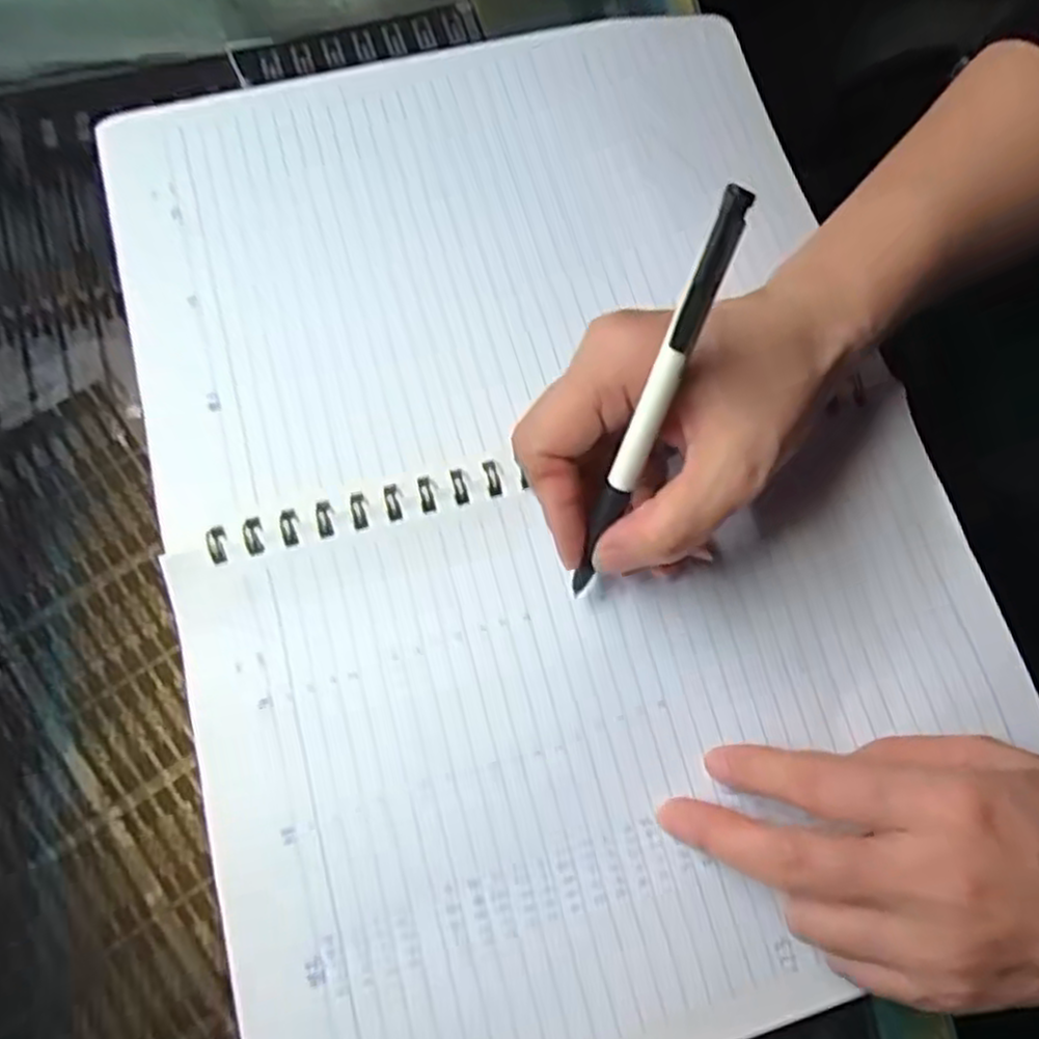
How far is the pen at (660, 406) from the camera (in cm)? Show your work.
Edge pixels: (743, 187), (574, 597)
Real size parallel to the image plane ≈ 13.4 cm
Apparent size = √((743 - 574)² + (597 - 187)²) = 443 px
Focal length ≈ 760 px
Depth = focal length × real size / apparent size = 760 × 13.4 / 443 = 23.0 cm
